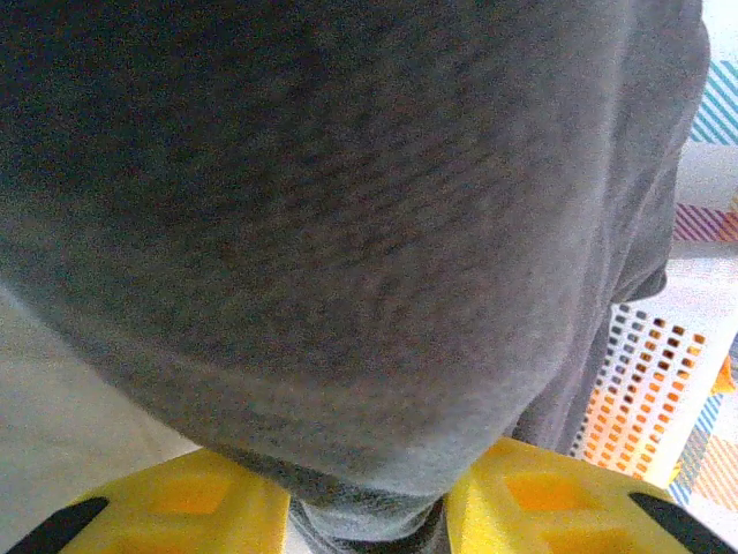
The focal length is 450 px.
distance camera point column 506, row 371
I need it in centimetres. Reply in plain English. The range from the camera to point column 506, row 371 is 6.5 cm.
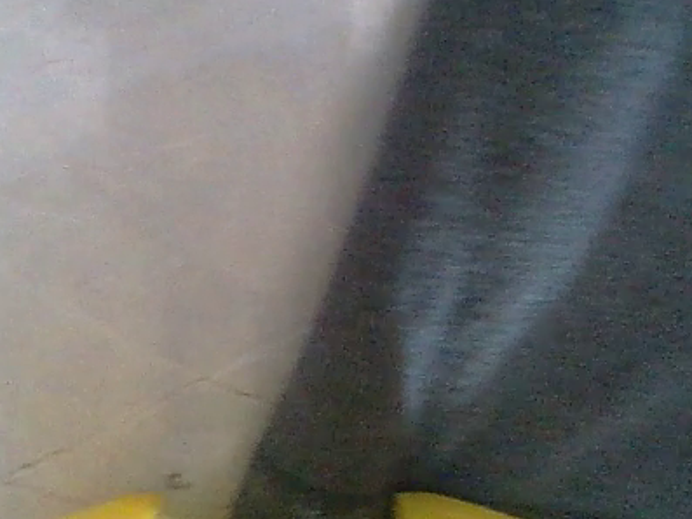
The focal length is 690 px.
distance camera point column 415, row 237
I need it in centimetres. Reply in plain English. The range from the camera to point column 415, row 237 is 7.9 cm.
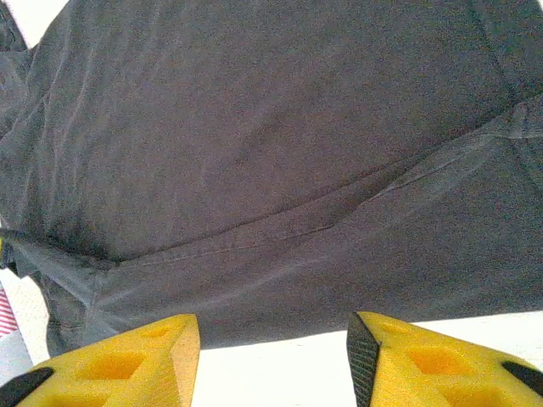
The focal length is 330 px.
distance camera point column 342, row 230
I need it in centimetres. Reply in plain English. The range from the camera to point column 342, row 230 is 22.1 cm.
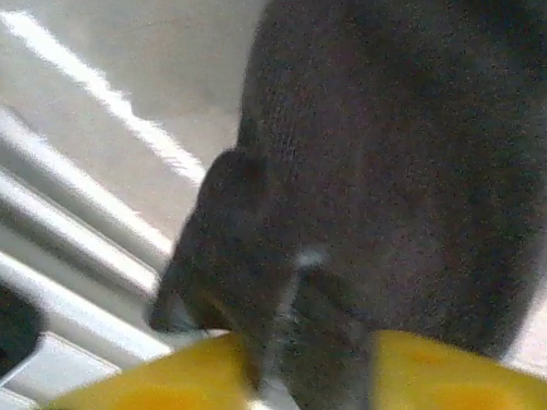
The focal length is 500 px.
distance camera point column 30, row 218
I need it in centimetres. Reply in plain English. The range from the camera to point column 30, row 218 is 14.7 cm.
